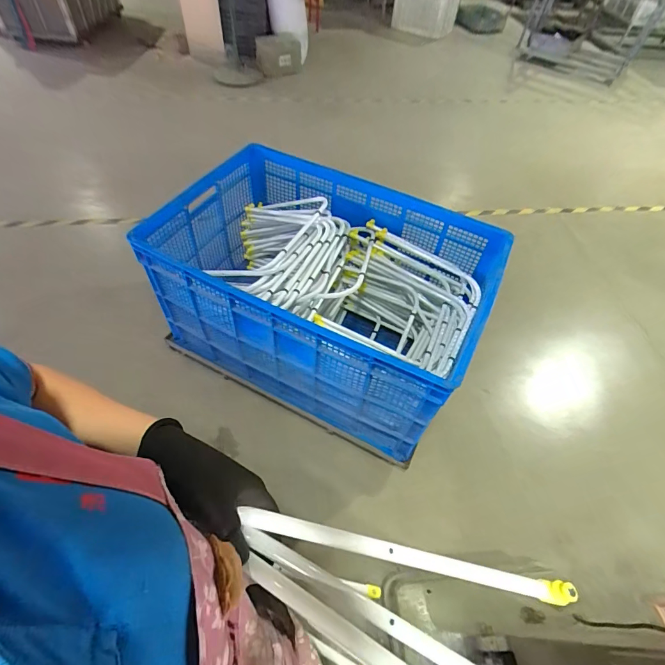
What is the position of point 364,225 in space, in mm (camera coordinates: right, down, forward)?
(125, -424, 1531)

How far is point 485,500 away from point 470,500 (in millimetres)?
54

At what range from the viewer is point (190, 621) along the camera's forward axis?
19.9 cm

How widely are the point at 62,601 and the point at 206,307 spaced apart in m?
1.14

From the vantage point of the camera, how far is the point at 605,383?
5.742 feet

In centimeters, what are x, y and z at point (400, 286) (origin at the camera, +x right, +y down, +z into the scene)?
(25.8, -17.3, 146.5)

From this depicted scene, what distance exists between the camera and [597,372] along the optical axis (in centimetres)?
176.1

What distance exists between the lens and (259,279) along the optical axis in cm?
122.2

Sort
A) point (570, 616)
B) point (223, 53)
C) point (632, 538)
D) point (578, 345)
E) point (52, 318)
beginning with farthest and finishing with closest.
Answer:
point (223, 53), point (52, 318), point (578, 345), point (632, 538), point (570, 616)

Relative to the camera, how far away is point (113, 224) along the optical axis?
1988mm

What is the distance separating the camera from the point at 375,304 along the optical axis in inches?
62.51

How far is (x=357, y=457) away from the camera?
1435 mm

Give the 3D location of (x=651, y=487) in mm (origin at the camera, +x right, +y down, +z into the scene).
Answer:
(1334, 648, 1615)

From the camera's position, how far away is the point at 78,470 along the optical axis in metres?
0.21

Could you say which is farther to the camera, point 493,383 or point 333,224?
point 493,383

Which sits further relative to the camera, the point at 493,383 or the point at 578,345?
the point at 578,345

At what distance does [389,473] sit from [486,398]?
50.1 centimetres

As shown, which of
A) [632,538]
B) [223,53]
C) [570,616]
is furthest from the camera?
[223,53]

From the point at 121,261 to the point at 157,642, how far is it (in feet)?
6.81

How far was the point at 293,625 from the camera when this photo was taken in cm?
61.8

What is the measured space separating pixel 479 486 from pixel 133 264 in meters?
1.85

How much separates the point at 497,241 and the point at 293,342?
2.482ft

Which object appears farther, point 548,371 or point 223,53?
point 223,53
